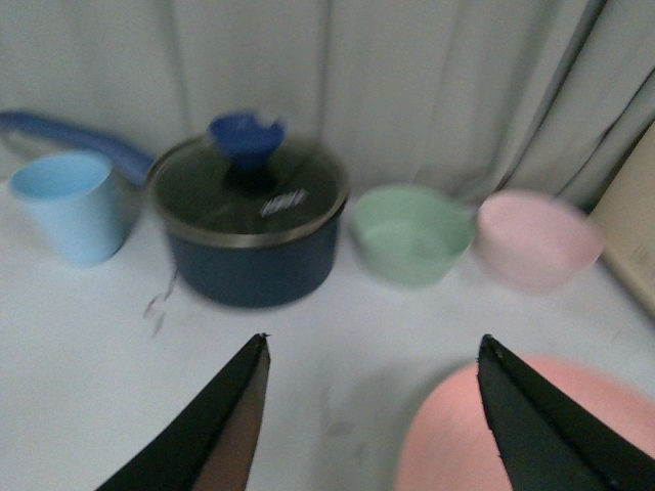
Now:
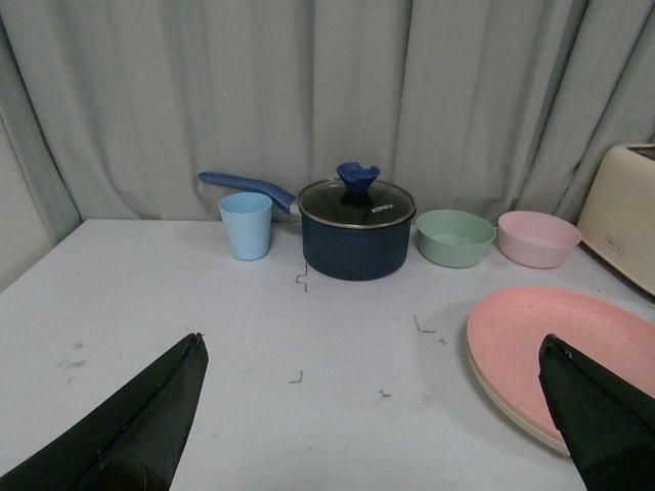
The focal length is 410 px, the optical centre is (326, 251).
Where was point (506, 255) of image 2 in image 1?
[485, 264]
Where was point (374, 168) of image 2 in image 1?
[277, 127]
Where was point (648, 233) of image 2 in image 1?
out of view
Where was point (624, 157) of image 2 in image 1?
out of view
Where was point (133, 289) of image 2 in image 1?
out of view
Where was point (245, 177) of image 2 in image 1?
[75, 125]
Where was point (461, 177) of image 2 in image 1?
[429, 138]
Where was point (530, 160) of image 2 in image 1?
[539, 116]
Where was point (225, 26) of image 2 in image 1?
out of view
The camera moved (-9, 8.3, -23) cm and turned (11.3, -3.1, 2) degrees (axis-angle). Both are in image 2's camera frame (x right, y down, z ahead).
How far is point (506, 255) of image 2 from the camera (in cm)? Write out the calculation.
In image 1: (485, 264)
Lens distortion: small
With the camera's turn undone = (485, 264) rotated by (-11.3, 3.1, -2) degrees = (517, 341)
Shift in y = 341 − 255 = 86 px
Pixels from centre = 341 − 251 = 90 px
Depth = (focal length × move down − pixels from centre × move ahead) / shift = (410 × 8.3 − 90 × (-23)) / 86 = (3403 − (-2070)) / 86 = 5473 / 86 = 63.6 cm
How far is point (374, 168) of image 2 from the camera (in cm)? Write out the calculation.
In image 1: (277, 127)
Lens distortion: small
With the camera's turn undone = (277, 127) rotated by (-11.3, 3.1, -2) degrees = (298, 213)
Shift in x = 298 − 374 = -76 px
Pixels from centre = 298 − 326 = -28 px
Depth = (focal length × move right − pixels from centre × move ahead) / shift = (410 × (-9) − (-28) × (-23)) / (-76) = (-3690 − 644) / (-76) = -4334 / (-76) = 57.0 cm
